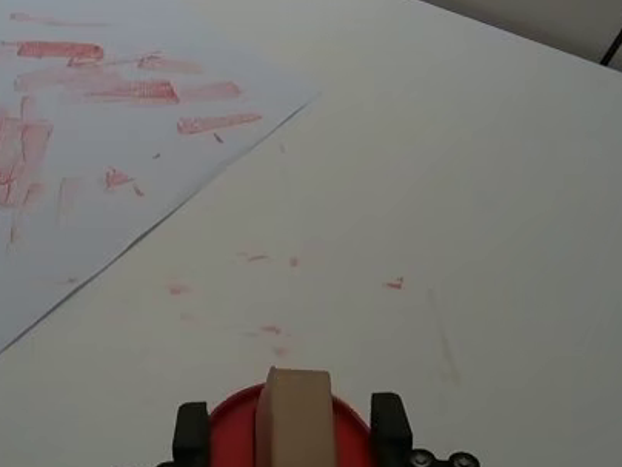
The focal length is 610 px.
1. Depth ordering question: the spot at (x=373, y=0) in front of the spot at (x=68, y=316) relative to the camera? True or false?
false
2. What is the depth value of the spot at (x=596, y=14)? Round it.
38 centimetres
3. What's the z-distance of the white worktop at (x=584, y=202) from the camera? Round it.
31 centimetres
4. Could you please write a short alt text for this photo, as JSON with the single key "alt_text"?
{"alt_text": "A pale tabletop with reddish marks, a white sheet with red streaks, and a tan block near the bottom edge."}
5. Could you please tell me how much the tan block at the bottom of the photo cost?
I'm sorry, but the photo can't show what the block cost.
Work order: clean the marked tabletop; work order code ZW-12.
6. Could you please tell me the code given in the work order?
It is ZW-12.
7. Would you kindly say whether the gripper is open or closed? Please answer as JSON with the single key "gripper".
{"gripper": "open"}
